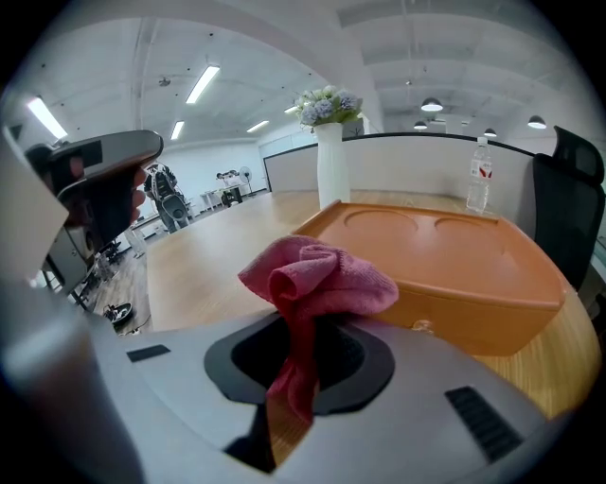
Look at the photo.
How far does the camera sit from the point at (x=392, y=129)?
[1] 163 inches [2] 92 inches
1
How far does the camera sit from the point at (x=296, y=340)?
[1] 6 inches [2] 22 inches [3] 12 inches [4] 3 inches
4
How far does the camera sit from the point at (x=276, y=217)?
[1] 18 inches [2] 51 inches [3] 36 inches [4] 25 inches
1
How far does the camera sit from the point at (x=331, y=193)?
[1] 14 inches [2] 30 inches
1
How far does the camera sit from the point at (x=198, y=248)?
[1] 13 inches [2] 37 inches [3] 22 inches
1
